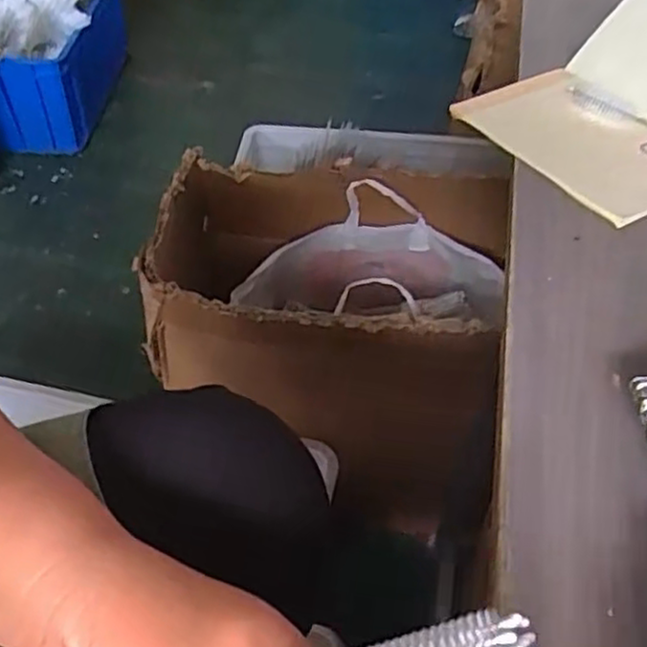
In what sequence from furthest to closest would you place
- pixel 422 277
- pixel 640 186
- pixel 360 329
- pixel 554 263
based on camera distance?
1. pixel 422 277
2. pixel 360 329
3. pixel 640 186
4. pixel 554 263

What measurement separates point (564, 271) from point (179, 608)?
0.331 metres

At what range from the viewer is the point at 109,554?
0.827ft

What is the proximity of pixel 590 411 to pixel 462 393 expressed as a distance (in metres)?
0.389

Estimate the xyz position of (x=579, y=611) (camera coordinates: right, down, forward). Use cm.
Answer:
(11.0, 12.5, 31.1)

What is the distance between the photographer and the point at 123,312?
137.5 centimetres

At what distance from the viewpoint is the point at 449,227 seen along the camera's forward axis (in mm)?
1016

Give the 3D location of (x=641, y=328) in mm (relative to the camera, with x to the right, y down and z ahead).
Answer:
(187, 4, 432)

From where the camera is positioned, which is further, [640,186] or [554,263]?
[640,186]

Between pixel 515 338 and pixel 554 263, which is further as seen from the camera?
pixel 554 263

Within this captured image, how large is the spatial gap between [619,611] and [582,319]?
180mm

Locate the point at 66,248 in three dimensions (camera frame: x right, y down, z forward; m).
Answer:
(-0.556, -0.160, 1.508)

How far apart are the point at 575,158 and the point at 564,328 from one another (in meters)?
0.195

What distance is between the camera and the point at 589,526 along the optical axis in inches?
13.35

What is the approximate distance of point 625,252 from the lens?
0.482 metres

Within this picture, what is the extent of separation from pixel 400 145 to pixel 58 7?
826 mm

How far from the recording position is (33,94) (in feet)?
5.207

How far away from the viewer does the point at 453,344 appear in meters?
0.752

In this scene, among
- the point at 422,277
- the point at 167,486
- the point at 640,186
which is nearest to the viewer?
the point at 167,486

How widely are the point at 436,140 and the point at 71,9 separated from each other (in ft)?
2.848

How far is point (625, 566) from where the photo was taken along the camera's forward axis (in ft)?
1.066

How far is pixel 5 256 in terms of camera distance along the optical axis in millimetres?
1484

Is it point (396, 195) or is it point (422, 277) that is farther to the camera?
point (422, 277)
